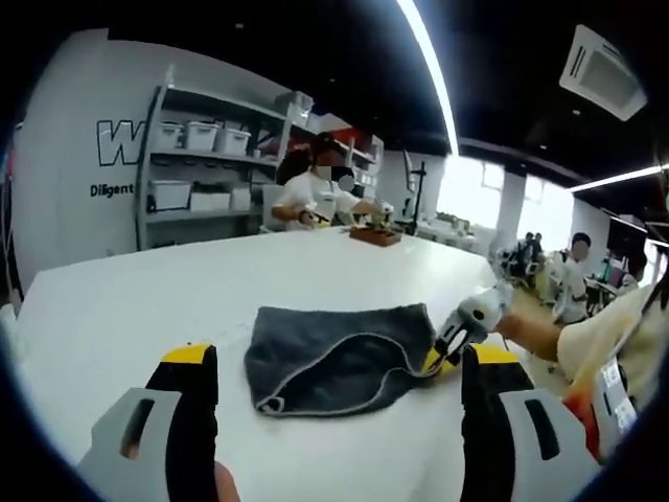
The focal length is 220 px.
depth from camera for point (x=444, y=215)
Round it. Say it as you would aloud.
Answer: Twelve feet
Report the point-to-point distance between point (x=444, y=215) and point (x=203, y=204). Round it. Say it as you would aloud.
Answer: Thirteen feet
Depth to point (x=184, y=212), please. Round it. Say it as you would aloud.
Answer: Five feet
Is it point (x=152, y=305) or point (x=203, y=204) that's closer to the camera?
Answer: Point (x=152, y=305)
